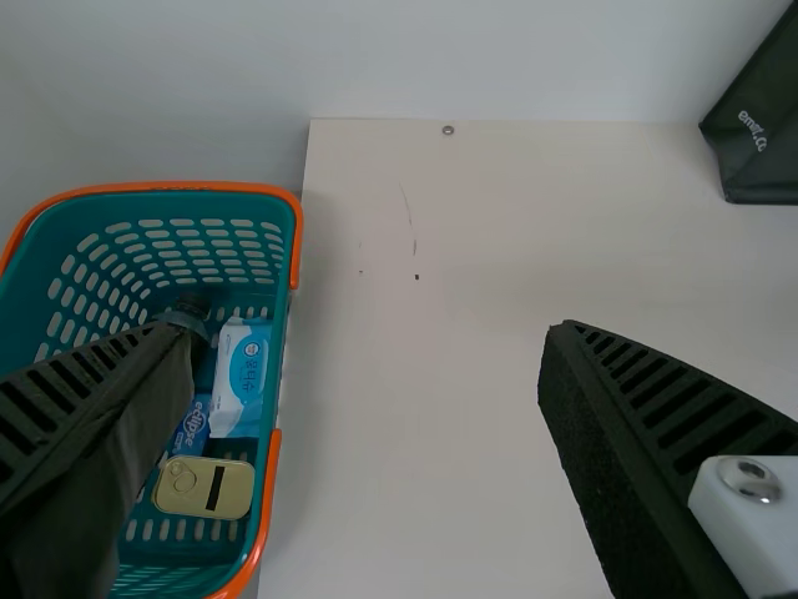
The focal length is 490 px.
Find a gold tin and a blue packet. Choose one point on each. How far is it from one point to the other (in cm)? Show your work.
Gold tin: at (203, 486), depth ≈ 49.3 cm
Blue packet: at (192, 428), depth ≈ 54.3 cm
Difference in the image plane ≈ 5.5 cm
Depth difference = 54.3 - 49.3 = 5.0 cm
Straight-line distance = sqrt(difference in the image plane^2 + depth difference^2) = sqrt(5.5^2 + 5.0^2) = 7.4 cm
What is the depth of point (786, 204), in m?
0.543
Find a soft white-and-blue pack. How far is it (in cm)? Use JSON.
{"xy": [240, 374], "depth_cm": 54.4}
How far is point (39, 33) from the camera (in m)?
0.503
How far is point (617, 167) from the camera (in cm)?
56.8
